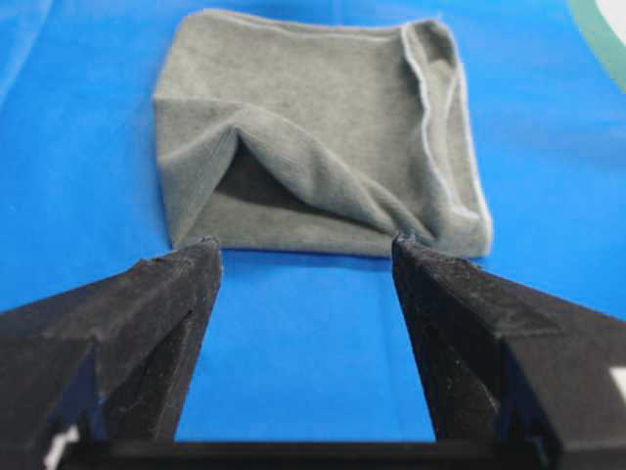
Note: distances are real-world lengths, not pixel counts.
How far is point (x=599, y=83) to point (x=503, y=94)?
101 millimeters
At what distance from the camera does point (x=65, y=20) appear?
542 millimeters
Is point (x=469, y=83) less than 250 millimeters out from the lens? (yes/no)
no
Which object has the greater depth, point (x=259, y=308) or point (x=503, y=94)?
point (x=503, y=94)
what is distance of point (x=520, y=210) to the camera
451 millimeters
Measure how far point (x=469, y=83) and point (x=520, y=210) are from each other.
143 millimeters
